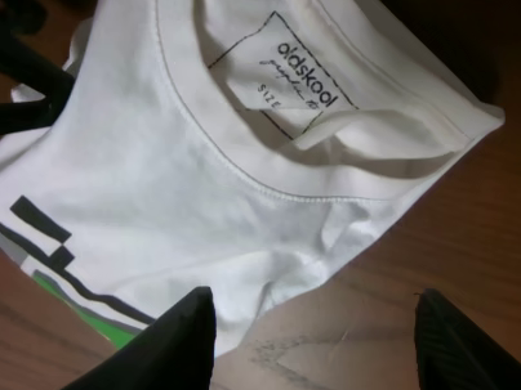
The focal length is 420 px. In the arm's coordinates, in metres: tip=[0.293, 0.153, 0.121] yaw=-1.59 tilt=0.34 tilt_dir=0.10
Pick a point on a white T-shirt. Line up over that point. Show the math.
White T-shirt: pixel (266, 120)
Where the gripper would land: (325, 226)
Error right in the picture: about -0.024 m
Error up in the picture: about 0.047 m
Picture right, in the arm's axes = (cos(yaw), sin(yaw)) = (cos(-1.59), sin(-1.59)) = (-0.019, -1.000)
Picture up, in the arm's axes = (-sin(yaw), cos(yaw)) = (1.000, -0.019)
Move = error right * picture right + error up * picture up = -0.024 * (-0.019, -1.000) + 0.047 * (1.000, -0.019) = (0.047, 0.023) m
New position = tip + move = (0.293, 0.153) + (0.047, 0.023) = (0.340, 0.176) m
Length of the move = sqrt(0.047^2 + 0.023^2) = 0.052 m
Lined up before moving (within 0.02 m)? 0.052 >= 0.02, so no
